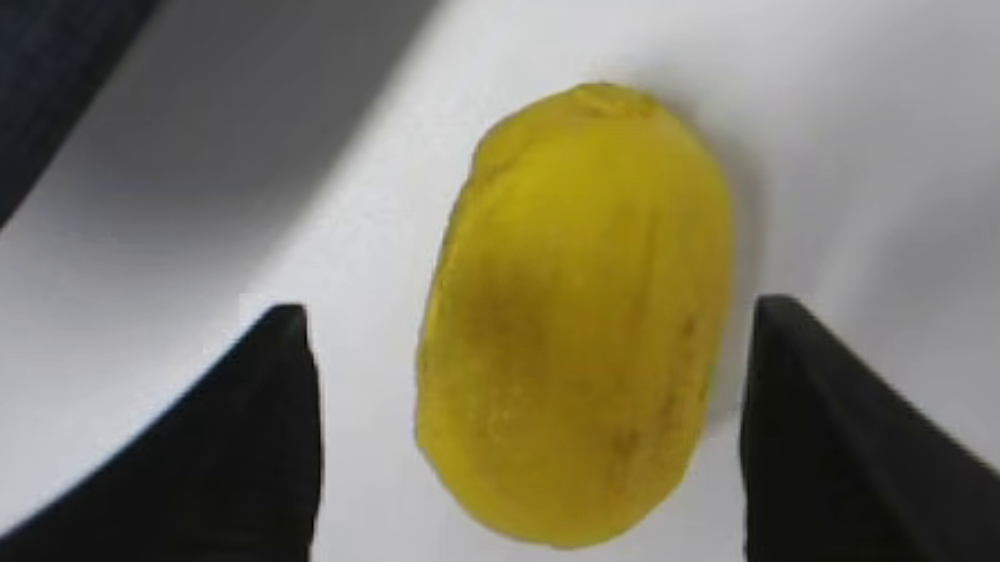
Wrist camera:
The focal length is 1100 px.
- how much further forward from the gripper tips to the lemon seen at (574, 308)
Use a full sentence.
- Only counting the approach direction, the lemon seen at (574, 308) is forward of the fingertip plane by 0.029 meters.
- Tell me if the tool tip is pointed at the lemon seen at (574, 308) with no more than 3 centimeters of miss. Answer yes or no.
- yes
